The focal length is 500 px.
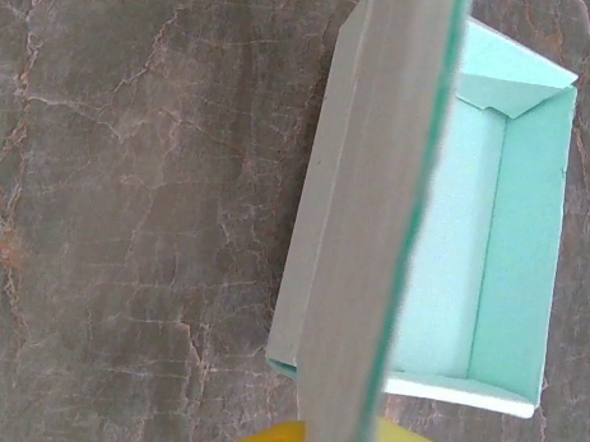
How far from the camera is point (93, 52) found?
8.46 inches

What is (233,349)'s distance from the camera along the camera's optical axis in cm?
21.3

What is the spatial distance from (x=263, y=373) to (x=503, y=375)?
10.3cm

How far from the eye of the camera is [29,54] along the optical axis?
0.685 feet

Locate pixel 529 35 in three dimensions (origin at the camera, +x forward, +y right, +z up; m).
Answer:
(0.270, 0.126, 0.100)

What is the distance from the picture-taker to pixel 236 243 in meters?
0.219

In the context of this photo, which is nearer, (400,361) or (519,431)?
(400,361)

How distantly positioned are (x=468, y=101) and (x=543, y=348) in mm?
123

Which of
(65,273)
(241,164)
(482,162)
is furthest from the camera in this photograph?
(482,162)

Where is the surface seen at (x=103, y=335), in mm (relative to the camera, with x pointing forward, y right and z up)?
(201, -77, -46)

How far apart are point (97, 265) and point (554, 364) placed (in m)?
0.225

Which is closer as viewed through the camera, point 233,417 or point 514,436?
point 233,417

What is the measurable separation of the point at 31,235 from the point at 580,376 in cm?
26.9

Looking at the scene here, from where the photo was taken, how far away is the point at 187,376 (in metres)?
0.207

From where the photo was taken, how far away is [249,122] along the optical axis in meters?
0.227

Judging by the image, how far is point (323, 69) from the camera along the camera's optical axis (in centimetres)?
23.9

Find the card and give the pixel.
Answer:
(389, 194)

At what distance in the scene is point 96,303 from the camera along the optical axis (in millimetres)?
202
